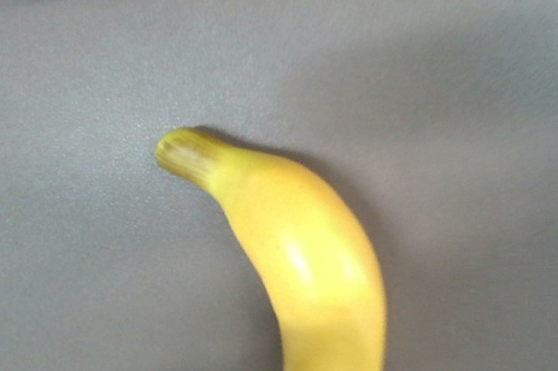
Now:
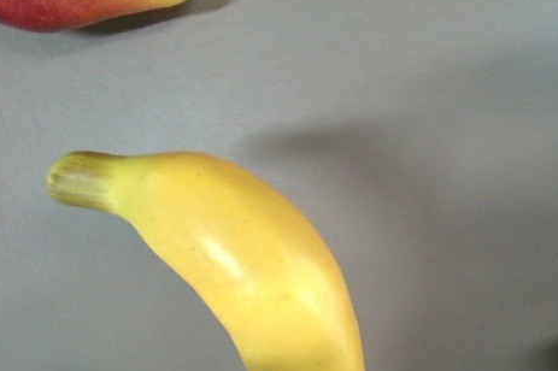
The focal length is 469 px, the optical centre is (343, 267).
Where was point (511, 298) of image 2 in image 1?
out of view
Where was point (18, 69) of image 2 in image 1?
out of view
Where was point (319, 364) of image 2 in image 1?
moved
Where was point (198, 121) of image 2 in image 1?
[247, 112]
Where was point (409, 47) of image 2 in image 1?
out of view
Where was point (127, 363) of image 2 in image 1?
out of view
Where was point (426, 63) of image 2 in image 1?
out of view
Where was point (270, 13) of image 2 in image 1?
out of view
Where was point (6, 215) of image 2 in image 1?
out of view
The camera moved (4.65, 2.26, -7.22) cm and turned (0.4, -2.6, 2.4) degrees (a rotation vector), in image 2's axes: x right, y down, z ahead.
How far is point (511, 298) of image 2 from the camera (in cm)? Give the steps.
Match in image 1: out of view, so can't triangulate
Depth: about 25.8 cm
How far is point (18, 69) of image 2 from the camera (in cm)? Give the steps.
Match in image 1: out of view, so can't triangulate
Depth: about 23.9 cm
